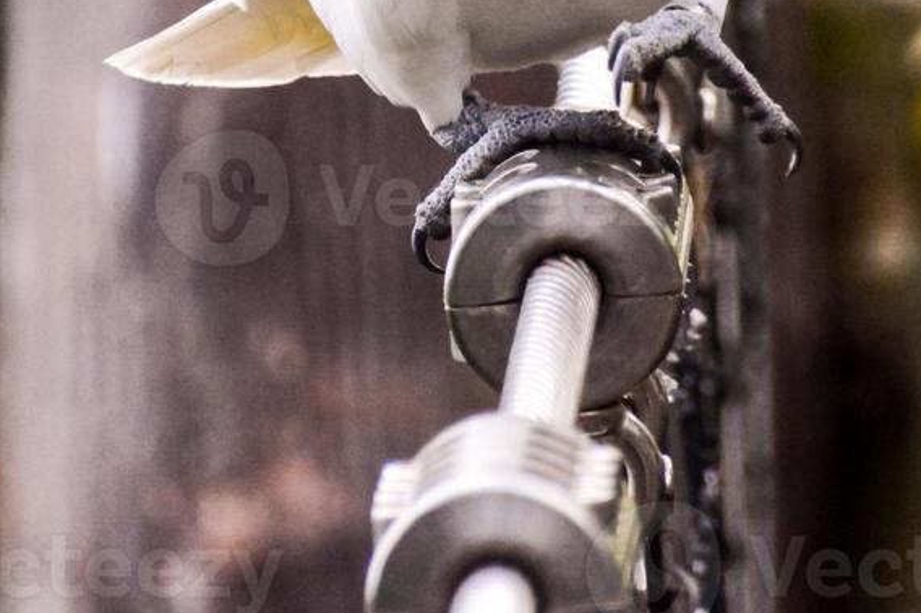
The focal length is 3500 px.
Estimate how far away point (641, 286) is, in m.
1.00
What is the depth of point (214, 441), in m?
1.55
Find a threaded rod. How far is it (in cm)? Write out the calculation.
Location: (552, 342)
Edge pixels: (535, 419), (571, 260)
Apparent size = √((571 − 535)² + (419 − 260)²) = 163 px
Actual size ≈ 4.5 cm
Depth = focal length × actual size / apparent size = 3500 × 4.5 / 163 = 96.6 cm
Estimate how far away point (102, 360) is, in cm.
158.0
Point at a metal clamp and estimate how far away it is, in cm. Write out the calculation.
Location: (582, 231)
Edge pixels: (449, 261), (688, 257)
Apparent size = √((688 − 449)² + (261 − 257)²) = 239 px
Actual size ≈ 6.8 cm
Depth = focal length × actual size / apparent size = 3500 × 6.8 / 239 = 99.6 cm
